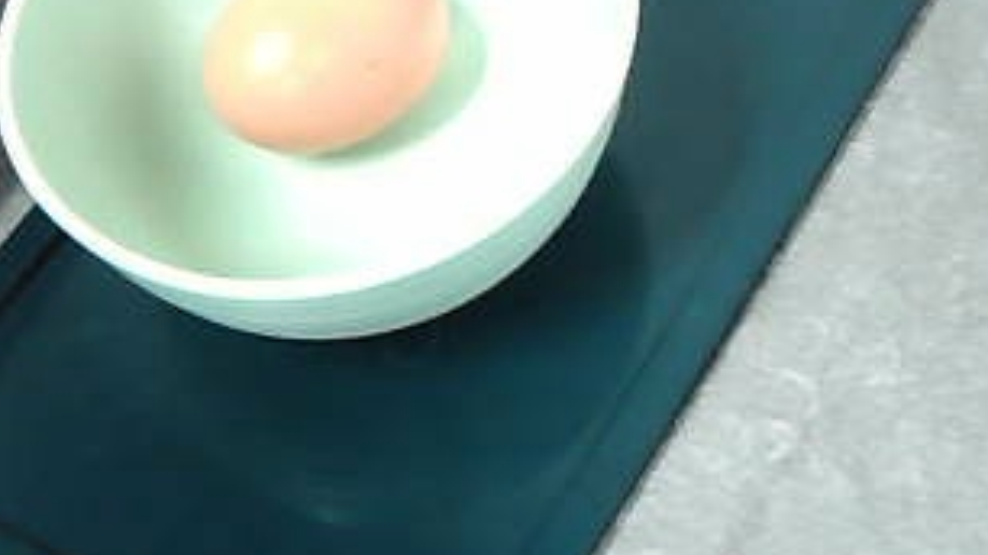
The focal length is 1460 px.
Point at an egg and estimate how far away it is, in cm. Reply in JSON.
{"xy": [330, 43], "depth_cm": 32.7}
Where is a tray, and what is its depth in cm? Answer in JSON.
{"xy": [330, 540], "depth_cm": 31.6}
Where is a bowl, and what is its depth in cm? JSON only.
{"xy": [372, 237], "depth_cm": 34.0}
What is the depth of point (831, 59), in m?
0.357
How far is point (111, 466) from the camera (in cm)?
33.0
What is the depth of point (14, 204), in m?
0.367
